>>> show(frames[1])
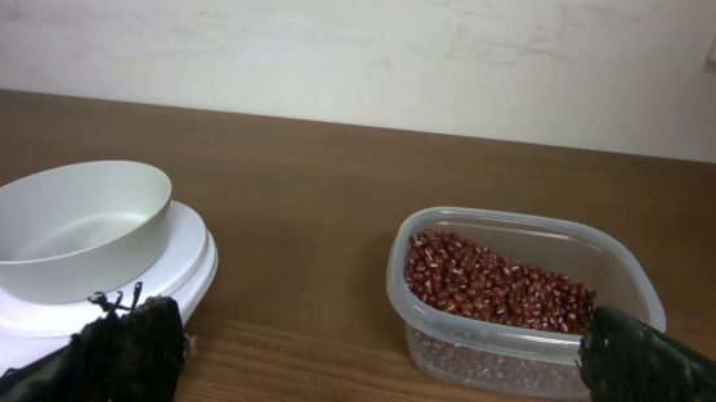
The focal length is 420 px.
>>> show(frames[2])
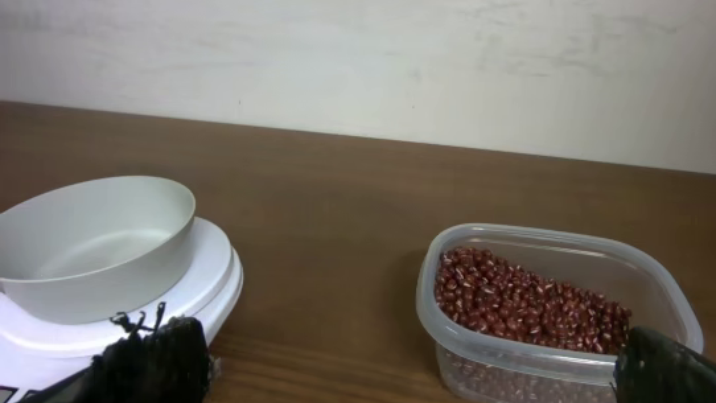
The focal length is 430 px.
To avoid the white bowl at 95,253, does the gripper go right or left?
right
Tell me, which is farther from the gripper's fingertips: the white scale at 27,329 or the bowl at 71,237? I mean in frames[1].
bowl
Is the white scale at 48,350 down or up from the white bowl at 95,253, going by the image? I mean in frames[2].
down
